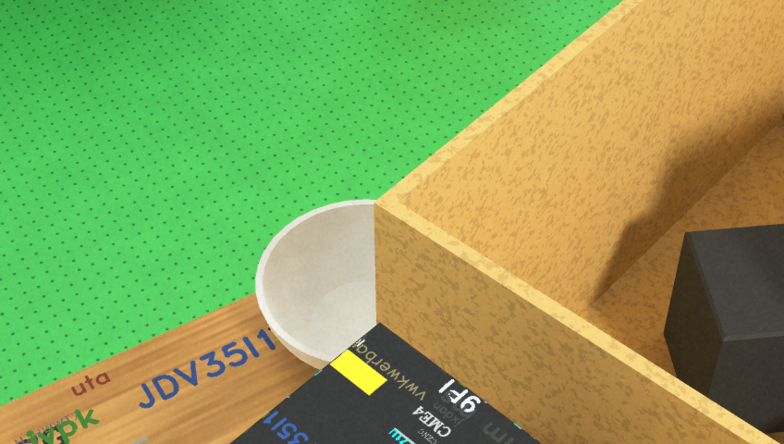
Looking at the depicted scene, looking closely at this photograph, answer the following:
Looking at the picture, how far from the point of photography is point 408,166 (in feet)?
5.647

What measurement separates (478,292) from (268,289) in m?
0.194

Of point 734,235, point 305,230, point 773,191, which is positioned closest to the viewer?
point 734,235

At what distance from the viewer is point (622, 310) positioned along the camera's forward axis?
2.053ft

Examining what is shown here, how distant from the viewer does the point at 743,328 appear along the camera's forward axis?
532mm

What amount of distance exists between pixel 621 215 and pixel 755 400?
95 millimetres

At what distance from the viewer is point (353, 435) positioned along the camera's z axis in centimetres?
34.7

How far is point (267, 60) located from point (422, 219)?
144.7cm

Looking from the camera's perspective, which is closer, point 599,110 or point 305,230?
point 599,110

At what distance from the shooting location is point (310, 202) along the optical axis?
1.681 m

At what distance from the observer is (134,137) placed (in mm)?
1758

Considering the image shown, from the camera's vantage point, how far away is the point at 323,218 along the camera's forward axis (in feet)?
2.059

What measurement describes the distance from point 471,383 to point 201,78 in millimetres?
1418

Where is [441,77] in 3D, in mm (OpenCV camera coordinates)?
(64, -187, 1832)

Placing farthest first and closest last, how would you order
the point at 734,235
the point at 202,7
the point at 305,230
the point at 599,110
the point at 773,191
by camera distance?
the point at 202,7 → the point at 773,191 → the point at 305,230 → the point at 734,235 → the point at 599,110

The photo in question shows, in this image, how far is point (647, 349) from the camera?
0.611 meters

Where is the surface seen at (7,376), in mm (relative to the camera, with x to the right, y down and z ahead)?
(-408, 164, 1507)

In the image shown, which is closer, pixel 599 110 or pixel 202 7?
pixel 599 110

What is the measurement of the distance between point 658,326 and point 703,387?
6.2cm

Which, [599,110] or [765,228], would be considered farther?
[765,228]

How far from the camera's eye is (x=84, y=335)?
1545 millimetres

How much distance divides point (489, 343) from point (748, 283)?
0.152m

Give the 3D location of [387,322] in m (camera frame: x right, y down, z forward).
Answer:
(-0.001, 0.034, 0.477)
